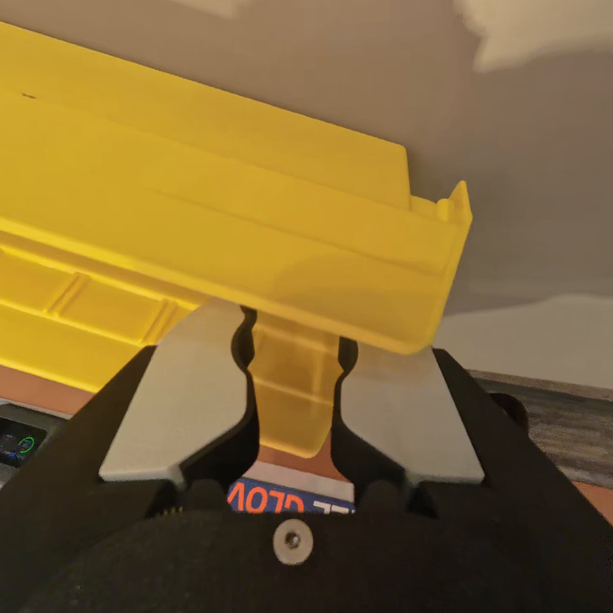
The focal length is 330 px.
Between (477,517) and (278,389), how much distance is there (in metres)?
0.107

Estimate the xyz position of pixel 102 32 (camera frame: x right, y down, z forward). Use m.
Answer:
(-0.078, -0.105, 0.127)

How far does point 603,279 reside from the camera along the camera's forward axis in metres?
0.163

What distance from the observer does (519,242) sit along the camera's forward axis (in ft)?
0.517

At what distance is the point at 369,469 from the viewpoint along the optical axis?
6.8 cm

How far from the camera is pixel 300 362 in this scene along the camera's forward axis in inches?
6.44

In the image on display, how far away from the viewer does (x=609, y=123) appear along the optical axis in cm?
11.6

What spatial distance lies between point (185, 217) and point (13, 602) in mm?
72

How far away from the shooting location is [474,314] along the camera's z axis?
0.662ft

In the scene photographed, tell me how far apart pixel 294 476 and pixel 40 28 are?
277 millimetres

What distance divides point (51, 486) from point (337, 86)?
143mm

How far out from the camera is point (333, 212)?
3.62 inches

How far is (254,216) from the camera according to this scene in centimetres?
8.5

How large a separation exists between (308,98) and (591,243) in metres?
0.136

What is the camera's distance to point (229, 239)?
79 millimetres

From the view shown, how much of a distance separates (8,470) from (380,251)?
13.11 inches

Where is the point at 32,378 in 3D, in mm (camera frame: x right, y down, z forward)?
(-243, 64, 290)

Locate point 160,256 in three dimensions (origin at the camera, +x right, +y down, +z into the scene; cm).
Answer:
(-3.2, -1.1, 7.2)
